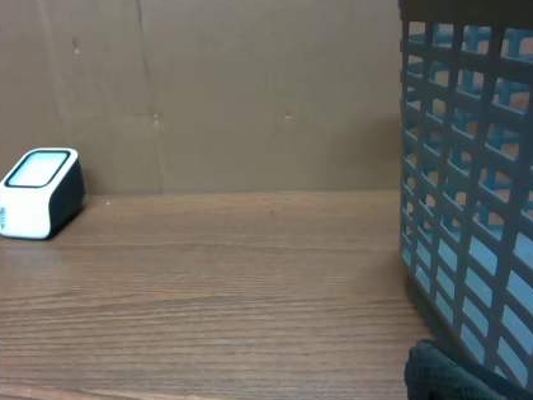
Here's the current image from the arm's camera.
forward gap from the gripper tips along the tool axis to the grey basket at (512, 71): 12.9cm.
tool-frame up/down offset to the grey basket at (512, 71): 5.0cm up.
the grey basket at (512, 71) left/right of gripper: Right.
